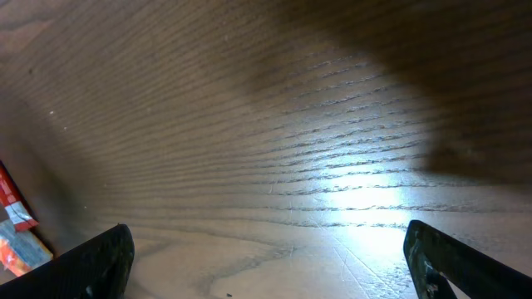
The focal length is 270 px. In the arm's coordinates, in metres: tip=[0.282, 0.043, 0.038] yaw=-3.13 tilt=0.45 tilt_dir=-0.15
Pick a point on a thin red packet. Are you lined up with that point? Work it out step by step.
Thin red packet: pixel (22, 220)
Going straight down, the gripper lands at: (307, 183)
Gap right in the image ≈ -0.340 m
Gap up in the image ≈ -0.128 m
Image right, in the arm's axes = (cos(yaw), sin(yaw)) = (cos(-3.13), sin(-3.13)) = (-1.000, -0.012)
Image up, in the arm's axes = (-sin(yaw), cos(yaw)) = (0.012, -1.000)
Move = gap right · image right + gap up · image up = -0.340 · (-1.000, -0.012) + (-0.128) · (0.012, -1.000) = (0.338, 0.132) m
Target = tip + move = (0.282, 0.043) + (0.338, 0.132) = (0.620, 0.175) m
Distance to move = √(0.338² + 0.132²) = 0.363 m
Lined up (within 0.02 m)? 0.363 ≥ 0.02, so no
